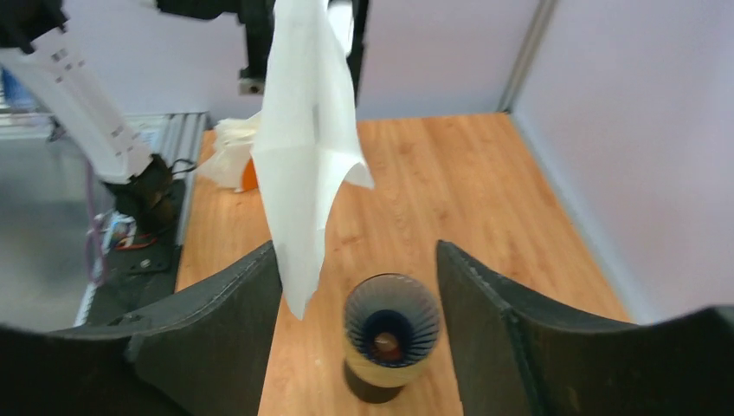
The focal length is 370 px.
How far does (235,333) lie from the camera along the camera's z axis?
9.3 cm

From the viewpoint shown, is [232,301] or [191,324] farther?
[232,301]

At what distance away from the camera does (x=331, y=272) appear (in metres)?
0.613

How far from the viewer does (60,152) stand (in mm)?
745

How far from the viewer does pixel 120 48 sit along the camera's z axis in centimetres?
71.4

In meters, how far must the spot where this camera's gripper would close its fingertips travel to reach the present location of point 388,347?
0.306

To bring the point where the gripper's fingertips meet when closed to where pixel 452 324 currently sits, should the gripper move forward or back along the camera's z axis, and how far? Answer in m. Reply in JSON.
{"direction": "back", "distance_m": 0.024}

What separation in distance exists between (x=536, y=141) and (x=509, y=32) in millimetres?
245

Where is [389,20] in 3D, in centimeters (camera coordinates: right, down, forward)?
(5.3, -37.1, 74.2)

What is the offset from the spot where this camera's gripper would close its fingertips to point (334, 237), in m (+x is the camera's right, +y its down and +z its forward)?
(-0.045, 0.039, 0.507)

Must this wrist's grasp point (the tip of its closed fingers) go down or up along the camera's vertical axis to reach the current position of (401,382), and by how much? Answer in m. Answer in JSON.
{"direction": "down", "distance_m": 0.158}

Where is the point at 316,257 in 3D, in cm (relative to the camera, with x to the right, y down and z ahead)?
(-1.7, 1.9, 13.5)

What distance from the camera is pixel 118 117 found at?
483 mm

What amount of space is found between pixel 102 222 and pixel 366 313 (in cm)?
53.0

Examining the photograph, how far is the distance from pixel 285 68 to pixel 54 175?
82.3cm

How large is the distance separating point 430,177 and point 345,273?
0.279m

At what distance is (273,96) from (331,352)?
483 mm

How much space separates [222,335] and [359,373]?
330mm

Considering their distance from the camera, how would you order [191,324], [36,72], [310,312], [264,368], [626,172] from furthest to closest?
[626,172]
[310,312]
[36,72]
[264,368]
[191,324]

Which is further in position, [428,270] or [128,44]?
[128,44]

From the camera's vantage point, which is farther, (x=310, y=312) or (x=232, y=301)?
(x=310, y=312)

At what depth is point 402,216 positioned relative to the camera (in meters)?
0.694

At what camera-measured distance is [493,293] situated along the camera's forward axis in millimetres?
90

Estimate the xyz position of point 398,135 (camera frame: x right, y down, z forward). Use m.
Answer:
(0.079, -0.157, 0.836)

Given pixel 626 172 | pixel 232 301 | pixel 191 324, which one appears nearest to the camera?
pixel 191 324

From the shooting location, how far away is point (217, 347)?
82mm

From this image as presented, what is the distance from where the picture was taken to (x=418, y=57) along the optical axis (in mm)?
812
